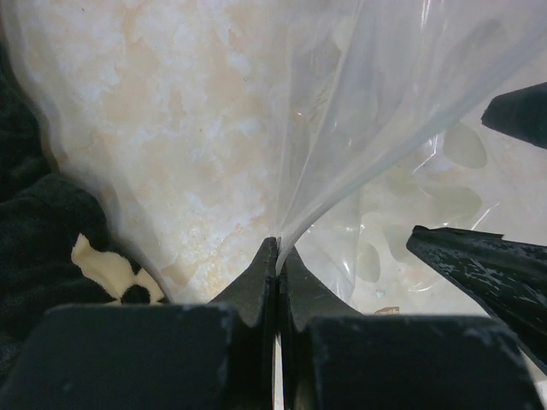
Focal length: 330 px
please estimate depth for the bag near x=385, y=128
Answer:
~13.1 inches.
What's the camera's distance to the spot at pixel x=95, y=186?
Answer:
~13.4 inches.
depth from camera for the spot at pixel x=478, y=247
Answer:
~3.7 inches.
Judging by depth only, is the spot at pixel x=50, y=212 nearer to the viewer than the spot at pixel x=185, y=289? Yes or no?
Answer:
Yes.
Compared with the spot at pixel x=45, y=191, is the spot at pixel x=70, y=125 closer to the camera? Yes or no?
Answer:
No.
